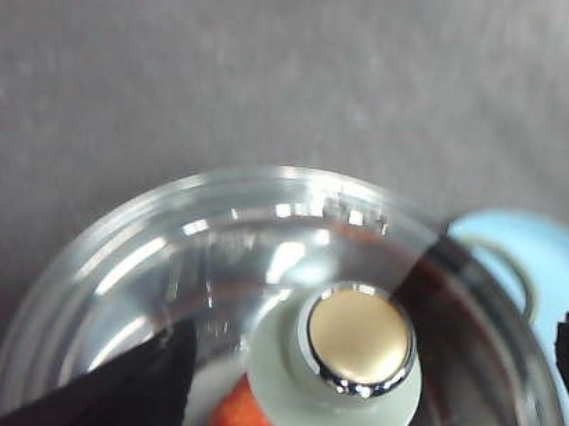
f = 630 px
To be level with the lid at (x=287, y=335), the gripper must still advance 8.7 cm.
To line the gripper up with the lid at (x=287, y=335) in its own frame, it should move 3.4 cm left and 5.3 cm down.
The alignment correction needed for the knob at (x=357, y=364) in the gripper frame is 0.7 cm left and 5.7 cm down.
